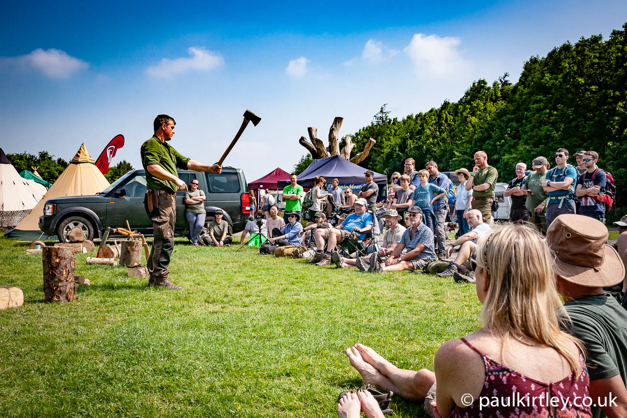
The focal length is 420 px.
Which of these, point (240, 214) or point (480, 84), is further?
point (480, 84)

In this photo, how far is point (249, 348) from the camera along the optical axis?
11.8ft

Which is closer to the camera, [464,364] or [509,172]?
[464,364]

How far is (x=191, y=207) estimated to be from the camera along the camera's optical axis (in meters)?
12.0

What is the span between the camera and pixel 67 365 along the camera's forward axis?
130 inches

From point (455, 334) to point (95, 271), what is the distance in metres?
6.10

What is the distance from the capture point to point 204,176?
12.8 meters

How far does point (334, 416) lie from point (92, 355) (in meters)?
2.16

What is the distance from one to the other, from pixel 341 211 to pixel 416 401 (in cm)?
889

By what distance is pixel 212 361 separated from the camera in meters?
3.34

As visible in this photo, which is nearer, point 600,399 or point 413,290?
point 600,399

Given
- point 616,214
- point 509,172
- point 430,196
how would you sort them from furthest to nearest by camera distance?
1. point 509,172
2. point 616,214
3. point 430,196

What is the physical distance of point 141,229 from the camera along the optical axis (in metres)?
11.6

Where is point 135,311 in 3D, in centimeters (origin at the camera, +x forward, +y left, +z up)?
(481, 203, -117)

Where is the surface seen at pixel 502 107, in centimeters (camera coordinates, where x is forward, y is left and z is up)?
(3303, -1472, 793)

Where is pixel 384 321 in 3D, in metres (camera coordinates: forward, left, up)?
(4.38, -0.73, -1.16)

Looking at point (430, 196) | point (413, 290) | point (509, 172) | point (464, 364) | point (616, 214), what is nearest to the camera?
point (464, 364)

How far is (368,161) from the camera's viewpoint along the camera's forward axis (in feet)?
184

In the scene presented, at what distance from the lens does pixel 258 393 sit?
286cm

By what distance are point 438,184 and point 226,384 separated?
7447mm

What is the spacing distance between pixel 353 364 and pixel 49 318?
11.6 ft

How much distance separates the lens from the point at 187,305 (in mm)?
5141

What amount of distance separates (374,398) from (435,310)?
2578 mm
